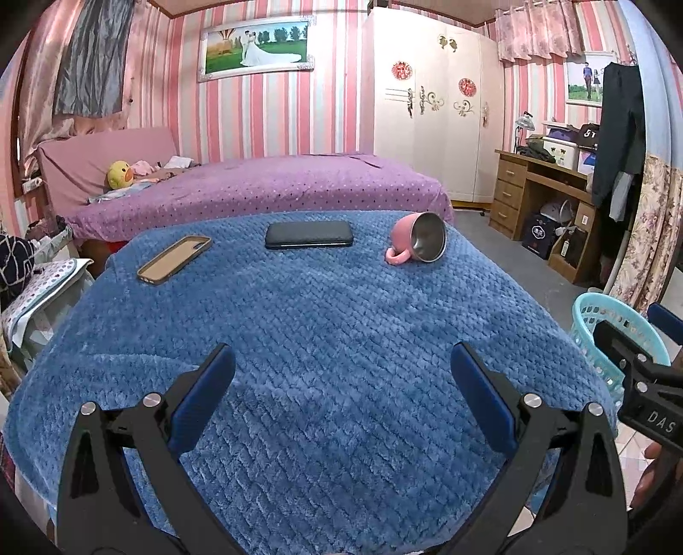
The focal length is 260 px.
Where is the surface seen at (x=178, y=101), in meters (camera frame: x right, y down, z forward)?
(-1.891, -1.978, 2.154)

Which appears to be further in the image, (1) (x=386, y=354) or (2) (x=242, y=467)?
(1) (x=386, y=354)

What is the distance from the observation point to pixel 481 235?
6.506ft

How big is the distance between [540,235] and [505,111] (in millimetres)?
1679

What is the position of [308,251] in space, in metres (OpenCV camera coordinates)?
(-0.054, -0.034, 0.433)

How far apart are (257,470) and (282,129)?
306.1 cm

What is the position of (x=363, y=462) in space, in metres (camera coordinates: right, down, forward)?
(0.016, 0.133, 0.148)

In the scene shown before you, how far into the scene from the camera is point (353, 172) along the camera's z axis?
4.137 feet

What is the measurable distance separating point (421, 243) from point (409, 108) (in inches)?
91.22

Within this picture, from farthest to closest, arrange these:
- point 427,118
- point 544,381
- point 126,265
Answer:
1. point 427,118
2. point 126,265
3. point 544,381

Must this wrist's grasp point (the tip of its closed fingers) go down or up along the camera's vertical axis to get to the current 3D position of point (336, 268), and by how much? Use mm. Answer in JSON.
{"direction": "up", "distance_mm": 39}

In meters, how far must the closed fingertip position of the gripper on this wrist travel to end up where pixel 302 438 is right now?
0.100

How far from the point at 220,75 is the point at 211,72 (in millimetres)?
132

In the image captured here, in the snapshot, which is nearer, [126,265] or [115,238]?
[126,265]

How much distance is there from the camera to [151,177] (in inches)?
64.21

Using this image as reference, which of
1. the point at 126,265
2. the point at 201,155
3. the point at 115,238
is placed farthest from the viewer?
the point at 201,155

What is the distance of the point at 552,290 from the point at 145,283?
1845 mm

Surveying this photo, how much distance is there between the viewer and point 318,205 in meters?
1.075

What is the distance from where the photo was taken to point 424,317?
0.289m

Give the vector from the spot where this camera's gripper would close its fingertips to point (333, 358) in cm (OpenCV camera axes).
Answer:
(-0.7, 4.6, 10.8)

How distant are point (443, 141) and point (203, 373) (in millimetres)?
2828

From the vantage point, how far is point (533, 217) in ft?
5.583

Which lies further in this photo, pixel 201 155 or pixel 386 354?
pixel 201 155

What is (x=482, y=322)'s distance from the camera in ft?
0.898

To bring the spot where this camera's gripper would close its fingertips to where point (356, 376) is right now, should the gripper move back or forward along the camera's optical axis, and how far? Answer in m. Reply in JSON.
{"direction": "forward", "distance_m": 0.089}

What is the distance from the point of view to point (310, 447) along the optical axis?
0.159m

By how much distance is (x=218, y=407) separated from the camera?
0.583 feet
